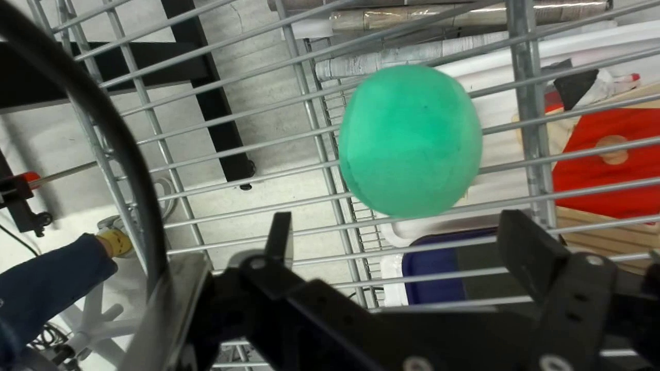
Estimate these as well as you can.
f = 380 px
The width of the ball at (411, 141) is 0.06 meters.
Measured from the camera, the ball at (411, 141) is 0.15 meters away.
